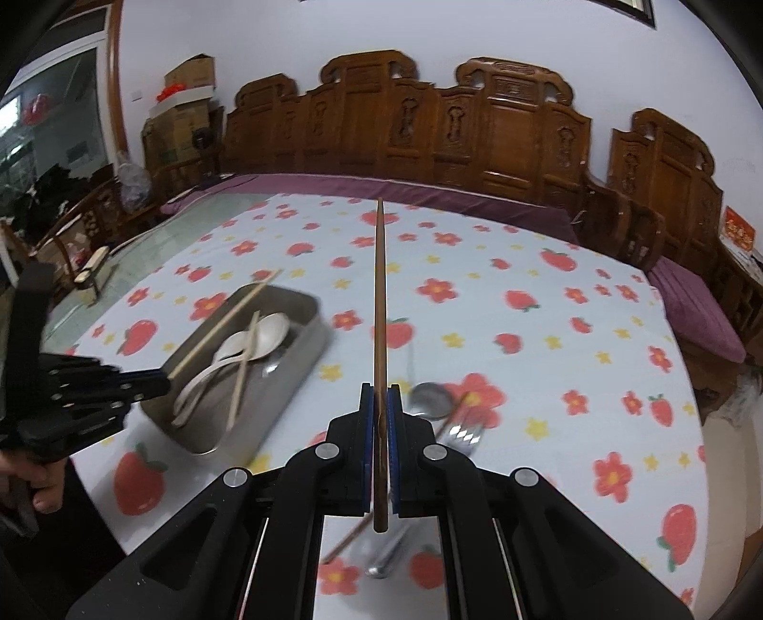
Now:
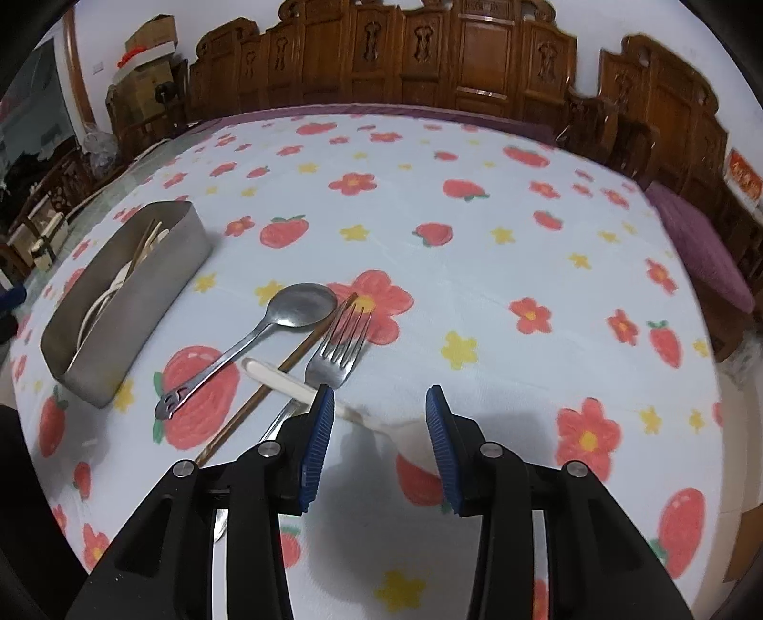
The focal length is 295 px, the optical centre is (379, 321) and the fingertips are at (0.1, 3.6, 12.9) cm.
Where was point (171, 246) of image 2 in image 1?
[306, 340]
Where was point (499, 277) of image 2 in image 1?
[554, 376]
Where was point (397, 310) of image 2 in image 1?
[496, 404]
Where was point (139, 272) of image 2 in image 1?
[282, 364]
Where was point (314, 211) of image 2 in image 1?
[414, 315]
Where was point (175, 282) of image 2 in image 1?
[303, 370]
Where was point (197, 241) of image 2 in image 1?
[320, 334]
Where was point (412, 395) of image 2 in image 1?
[513, 459]
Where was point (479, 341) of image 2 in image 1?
[548, 422]
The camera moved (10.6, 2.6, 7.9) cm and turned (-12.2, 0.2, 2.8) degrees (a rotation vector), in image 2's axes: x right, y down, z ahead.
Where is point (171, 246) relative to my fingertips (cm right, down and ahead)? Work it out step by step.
Match in image 1: (306, 340)
Lens distortion: too large to triangulate
Estimated depth: about 20.2 cm
Right of the camera: about -18.1 cm
Down from the camera: about -6.5 cm
Offset = (right, down, depth) - fingertips = (-18.1, -6.5, 20.2) - (0.1, 3.6, 12.9) = (-18.2, -10.1, 7.3) cm
Between the fingers? no
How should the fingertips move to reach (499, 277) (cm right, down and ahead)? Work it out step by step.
Match in image 1: (554, 376)
Lens distortion: too large to triangulate
Estimated depth: about 21.9 cm
Right of the camera: about 9.5 cm
Down from the camera: about -3.5 cm
Offset = (right, down, depth) - fingertips = (9.5, -3.5, 21.9) - (0.1, 3.6, 12.9) = (9.4, -7.1, 9.0) cm
Between the fingers? no
